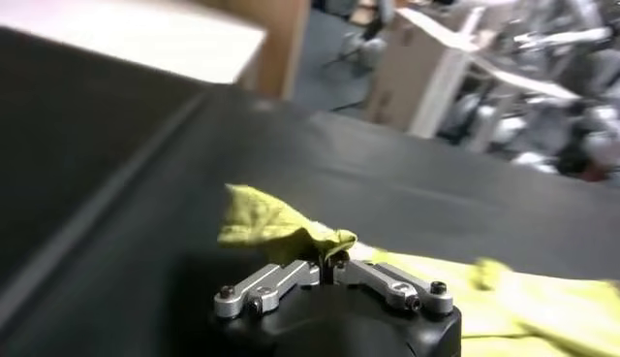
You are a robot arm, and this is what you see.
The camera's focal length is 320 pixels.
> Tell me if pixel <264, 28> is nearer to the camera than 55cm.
No
